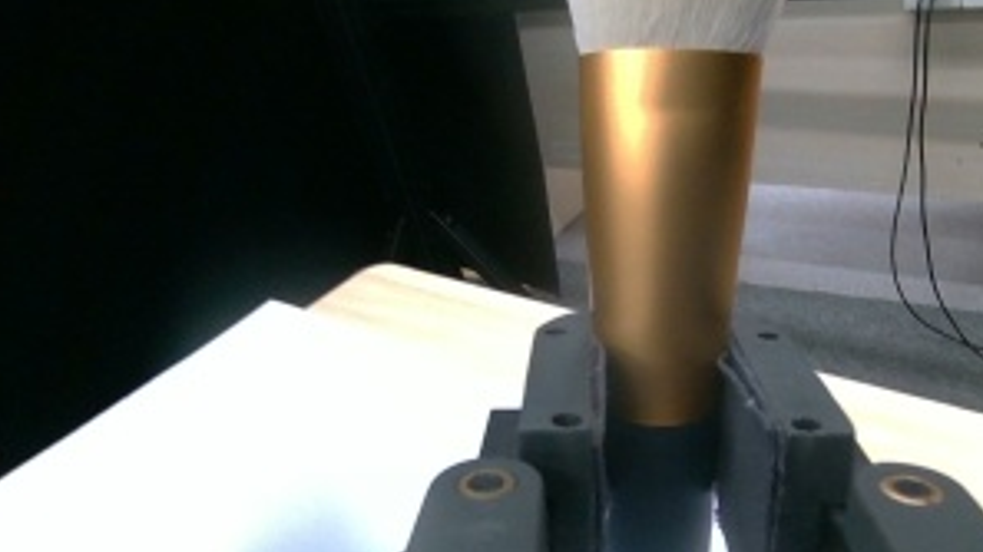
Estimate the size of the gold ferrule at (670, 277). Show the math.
Physical size ≈ 4.1 cm
Edge pixels: (670, 51), (670, 424)
Size in pixels = 424 − 51 = 373 px
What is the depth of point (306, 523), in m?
0.37
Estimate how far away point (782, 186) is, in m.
1.61
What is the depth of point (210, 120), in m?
1.13
